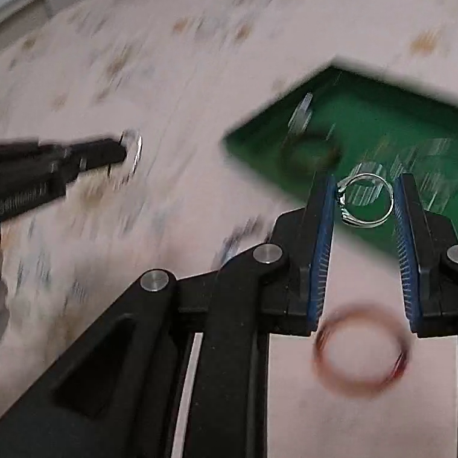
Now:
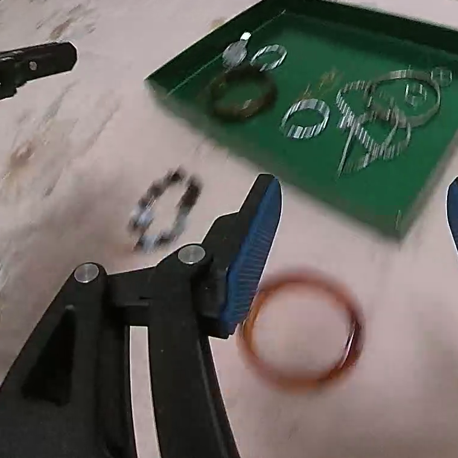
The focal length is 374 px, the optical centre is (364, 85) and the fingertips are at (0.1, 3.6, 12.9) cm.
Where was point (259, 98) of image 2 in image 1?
[324, 158]
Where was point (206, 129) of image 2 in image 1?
[278, 182]
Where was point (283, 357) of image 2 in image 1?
[345, 370]
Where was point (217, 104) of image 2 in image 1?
[287, 161]
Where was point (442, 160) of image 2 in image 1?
out of view
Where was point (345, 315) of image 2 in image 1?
[394, 340]
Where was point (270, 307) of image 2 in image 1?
[335, 334]
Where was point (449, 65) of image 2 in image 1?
out of view
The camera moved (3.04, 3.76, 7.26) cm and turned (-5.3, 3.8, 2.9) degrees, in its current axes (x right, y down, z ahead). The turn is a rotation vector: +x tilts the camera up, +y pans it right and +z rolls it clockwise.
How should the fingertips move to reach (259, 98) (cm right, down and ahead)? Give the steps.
Same point in image 1: (324, 158)
Lens distortion: too large to triangulate
Estimated depth: about 34.1 cm
Right of the camera: about -9.8 cm
Down from the camera: about 1.2 cm
Offset = (right, down, depth) - fingertips = (-9.8, 1.2, 34.1) - (0.1, 3.6, 12.9) = (-9.9, -2.4, 21.2) cm
Between the fingers? no
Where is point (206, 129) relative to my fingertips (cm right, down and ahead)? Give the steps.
Same point in image 1: (278, 182)
Lens distortion: too large to triangulate
Estimated depth: about 30.1 cm
Right of the camera: about -13.7 cm
Down from the camera: about 3.8 cm
Offset = (right, down, depth) - fingertips = (-13.7, 3.8, 30.1) - (0.1, 3.6, 12.9) = (-13.8, 0.2, 17.2) cm
Between the fingers? no
